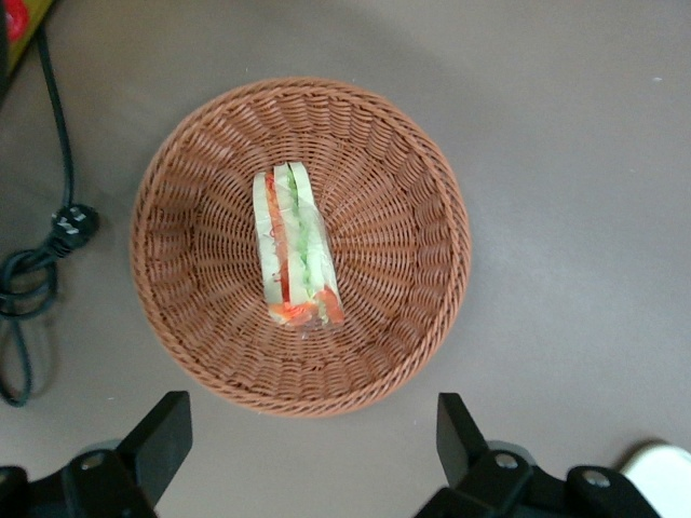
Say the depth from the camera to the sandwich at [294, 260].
30.4 centimetres

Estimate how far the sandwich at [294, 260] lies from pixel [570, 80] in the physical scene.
30.9 centimetres

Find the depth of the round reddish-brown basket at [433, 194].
35.8 centimetres

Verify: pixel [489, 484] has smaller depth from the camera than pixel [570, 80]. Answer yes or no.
Yes

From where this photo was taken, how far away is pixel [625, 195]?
39.5 centimetres

